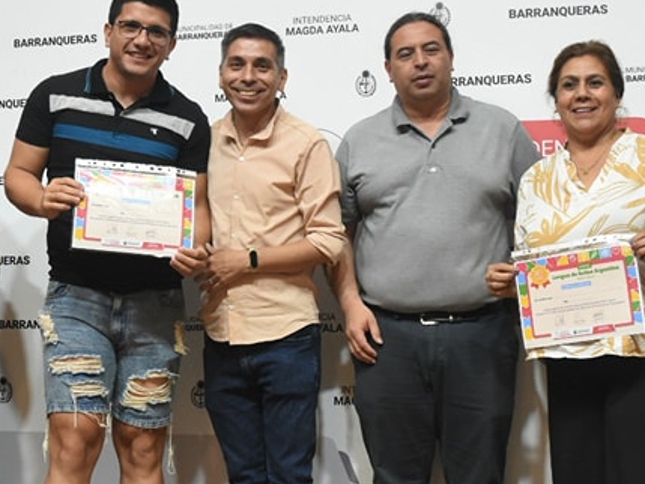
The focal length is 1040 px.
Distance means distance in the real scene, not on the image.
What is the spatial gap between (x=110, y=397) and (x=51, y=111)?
79 centimetres

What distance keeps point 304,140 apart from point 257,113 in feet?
0.48

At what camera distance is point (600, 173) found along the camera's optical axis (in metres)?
2.54

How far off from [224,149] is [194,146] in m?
0.09

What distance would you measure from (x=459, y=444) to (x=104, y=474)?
122cm

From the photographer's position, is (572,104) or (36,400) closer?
(572,104)

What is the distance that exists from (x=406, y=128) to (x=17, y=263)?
1.45 metres

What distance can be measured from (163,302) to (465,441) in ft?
2.93

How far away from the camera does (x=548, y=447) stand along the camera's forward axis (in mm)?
3184

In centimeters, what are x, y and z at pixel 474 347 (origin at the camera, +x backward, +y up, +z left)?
(-277, -28, -40)

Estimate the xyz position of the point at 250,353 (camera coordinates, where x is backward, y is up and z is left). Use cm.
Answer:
(-277, -30, 19)

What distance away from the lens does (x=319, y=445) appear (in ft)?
10.7

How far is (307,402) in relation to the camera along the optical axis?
9.11 feet

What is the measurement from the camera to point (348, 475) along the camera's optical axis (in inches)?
127

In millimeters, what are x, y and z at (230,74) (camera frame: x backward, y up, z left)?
(-2769, 450, 247)

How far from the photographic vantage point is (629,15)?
3.26 m

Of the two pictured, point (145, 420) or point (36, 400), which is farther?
point (36, 400)

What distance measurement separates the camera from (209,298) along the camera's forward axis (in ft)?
9.24

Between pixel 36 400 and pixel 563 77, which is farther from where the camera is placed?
pixel 36 400

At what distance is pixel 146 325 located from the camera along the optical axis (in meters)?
2.77

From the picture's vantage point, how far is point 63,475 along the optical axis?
271cm
